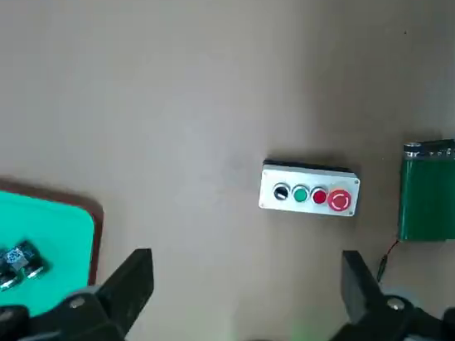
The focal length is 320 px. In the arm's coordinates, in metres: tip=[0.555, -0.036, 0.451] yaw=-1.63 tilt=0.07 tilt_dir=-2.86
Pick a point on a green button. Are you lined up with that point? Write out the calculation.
Green button: pixel (301, 194)
Going straight down, the gripper lands at: (260, 131)
Gap right in the picture ≈ 0.069 m
Gap up in the picture ≈ -0.098 m
Picture right, in the arm's axes = (cos(yaw), sin(yaw)) = (cos(-1.63), sin(-1.63)) = (-0.059, -0.998)
Picture up, in the arm's axes = (-sin(yaw), cos(yaw)) = (0.998, -0.059)
Move = gap right × picture right + gap up × picture up = 0.069 × (-0.059, -0.998) + (-0.098) × (0.998, -0.059) = (-0.102, -0.063) m
Target = tip + move = (0.555, -0.036) + (-0.102, -0.063) = (0.453, -0.099) m
Distance to move = √((-0.102)² + (-0.063)²) = 0.120 m
Lined up (within 0.02 m)? 0.120 ≥ 0.02, so no
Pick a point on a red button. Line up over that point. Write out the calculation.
Red button: pixel (340, 199)
Going straight down, the gripper lands at: (260, 131)
Gap right in the picture ≈ 0.135 m
Gap up in the picture ≈ -0.106 m
Picture right, in the arm's axes = (cos(yaw), sin(yaw)) = (cos(-1.63), sin(-1.63)) = (-0.059, -0.998)
Picture up, in the arm's axes = (-sin(yaw), cos(yaw)) = (0.998, -0.059)
Move = gap right × picture right + gap up × picture up = 0.135 × (-0.059, -0.998) + (-0.106) × (0.998, -0.059) = (-0.114, -0.128) m
Target = tip + move = (0.555, -0.036) + (-0.114, -0.128) = (0.441, -0.164) m
Distance to move = √((-0.114)² + (-0.128)²) = 0.171 m
Lined up already (within 0.02 m)? 0.171 ≥ 0.02, so no
